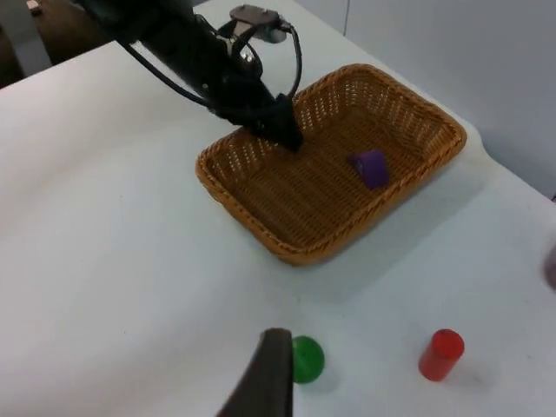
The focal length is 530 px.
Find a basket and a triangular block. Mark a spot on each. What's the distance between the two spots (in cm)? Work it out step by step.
Basket: pixel (329, 164), depth ≈ 69.8 cm
Triangular block: pixel (371, 168), depth ≈ 66.3 cm
Difference across the image ≈ 4.9 cm
Depth difference = 69.8 − 66.3 = 3.5 cm
Distance = √(difference across the image² + depth difference²) = √(4.9² + 3.5²) = 6.0 cm
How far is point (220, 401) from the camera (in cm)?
51.5
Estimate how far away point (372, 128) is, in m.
0.742
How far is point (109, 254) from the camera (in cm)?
61.5
